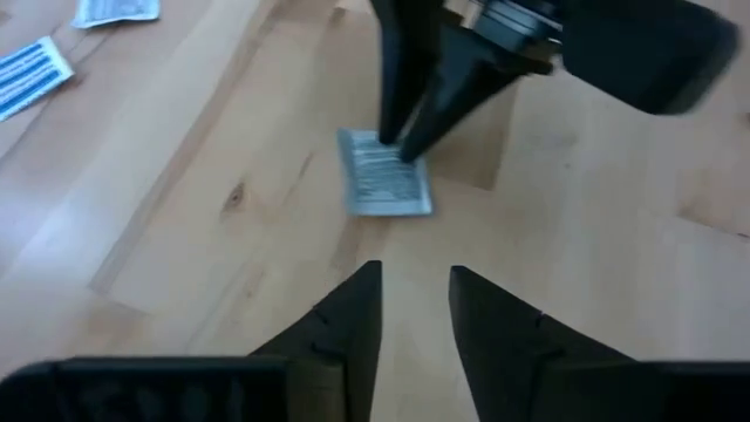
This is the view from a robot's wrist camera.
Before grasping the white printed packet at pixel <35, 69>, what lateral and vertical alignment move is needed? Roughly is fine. left 9 inches, then up 2 inches
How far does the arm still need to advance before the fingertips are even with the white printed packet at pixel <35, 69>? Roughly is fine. 6 inches
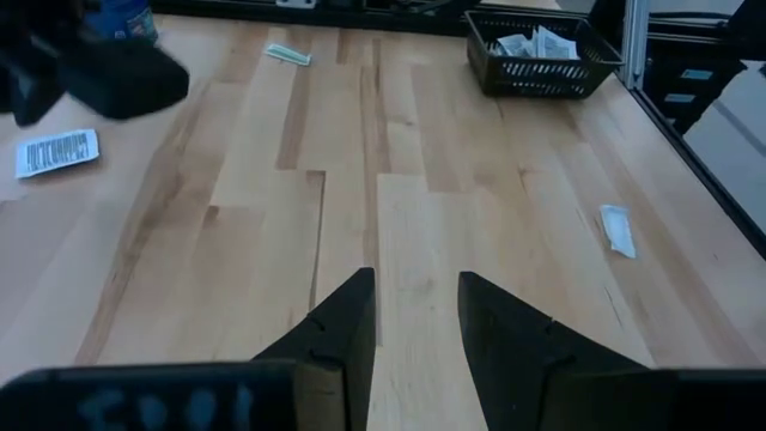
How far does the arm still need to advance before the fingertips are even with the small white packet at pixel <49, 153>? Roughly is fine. 8 inches
